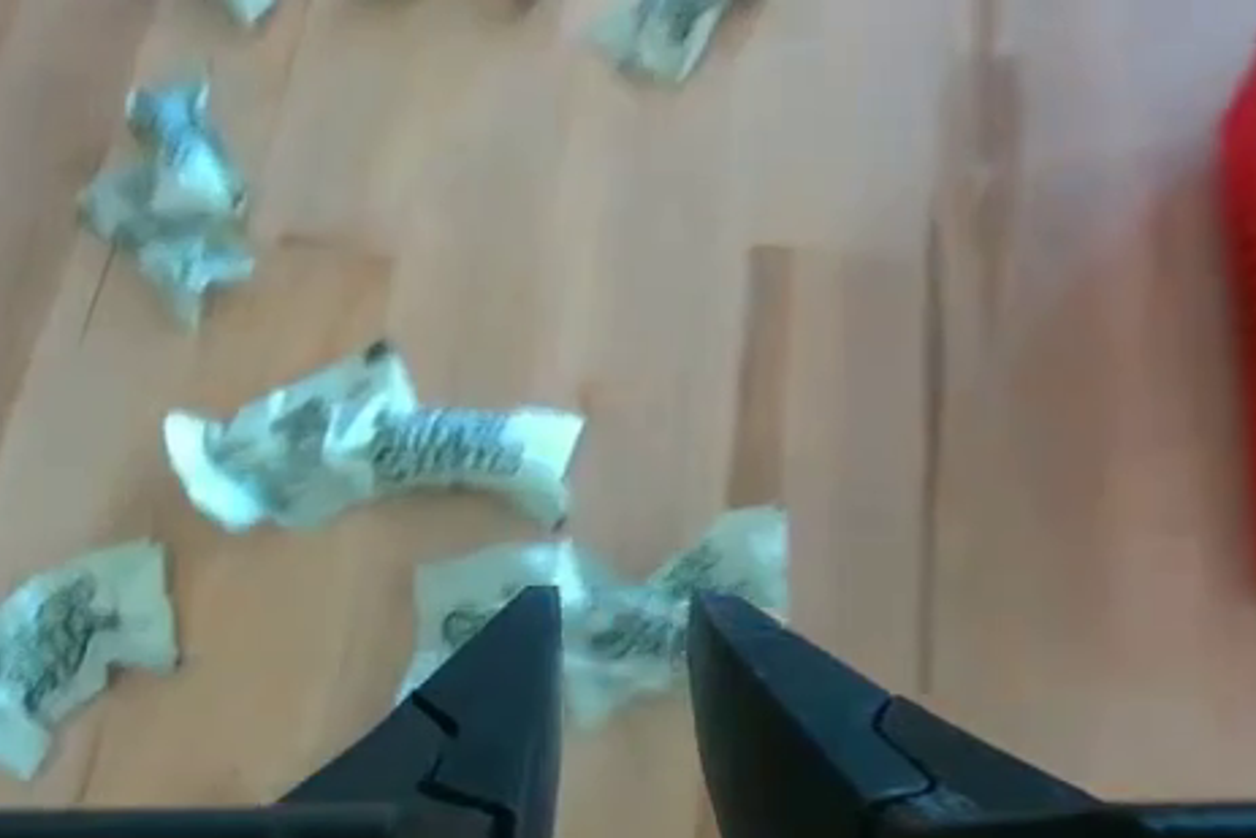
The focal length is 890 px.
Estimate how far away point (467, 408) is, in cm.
21.1
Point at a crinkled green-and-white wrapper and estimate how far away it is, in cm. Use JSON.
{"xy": [80, 625], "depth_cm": 19.5}
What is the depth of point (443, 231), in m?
0.226
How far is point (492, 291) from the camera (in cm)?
22.0
